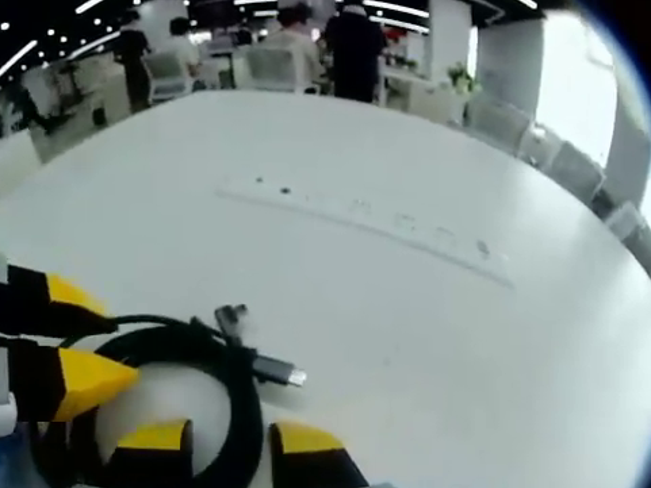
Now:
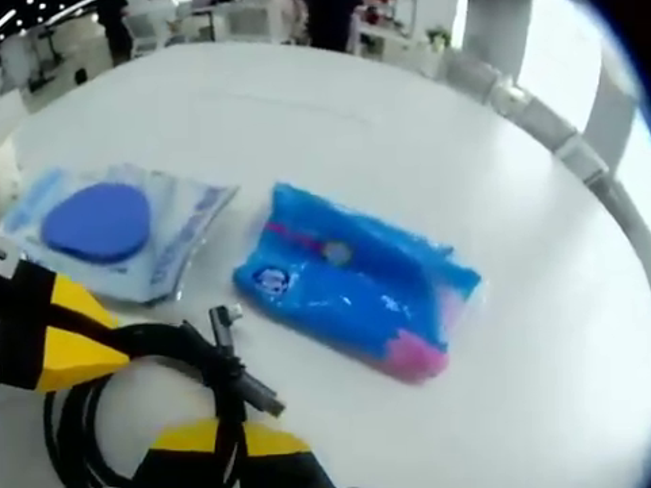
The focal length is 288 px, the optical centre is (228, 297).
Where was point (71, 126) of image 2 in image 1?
[46, 233]
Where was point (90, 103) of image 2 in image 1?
[80, 183]
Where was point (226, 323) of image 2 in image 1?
moved
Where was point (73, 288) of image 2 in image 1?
moved
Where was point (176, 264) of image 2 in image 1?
out of view
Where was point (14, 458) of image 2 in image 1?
out of view
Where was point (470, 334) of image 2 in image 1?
out of view
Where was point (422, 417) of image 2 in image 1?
out of view
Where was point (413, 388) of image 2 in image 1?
out of view
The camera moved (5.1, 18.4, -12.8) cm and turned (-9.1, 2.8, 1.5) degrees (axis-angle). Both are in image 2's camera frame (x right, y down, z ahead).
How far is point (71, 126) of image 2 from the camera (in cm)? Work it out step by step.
Match in image 1: (46, 233)
Lens distortion: too large to triangulate
Depth by eye ≈ 36.8 cm
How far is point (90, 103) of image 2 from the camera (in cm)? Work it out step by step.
Match in image 1: (80, 183)
Lens distortion: too large to triangulate
Depth by eye ≈ 42.8 cm
